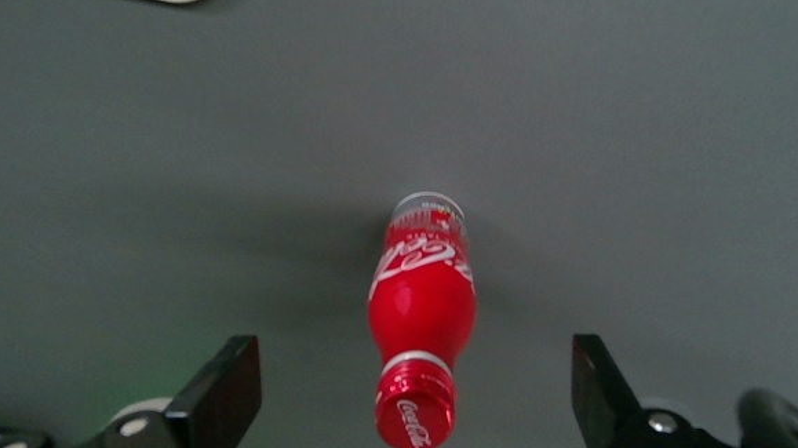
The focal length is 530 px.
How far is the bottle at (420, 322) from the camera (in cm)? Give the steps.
Physical size: about 4.8 cm
Edge pixels: (370, 322), (473, 322)
Size in pixels = 473 - 370 = 103 px
Depth = focal length * physical size / size in pixels = 530 * 4.8 / 103 = 24.7 cm
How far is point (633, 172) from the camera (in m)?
0.367
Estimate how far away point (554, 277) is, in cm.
38.6
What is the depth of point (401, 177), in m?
0.364
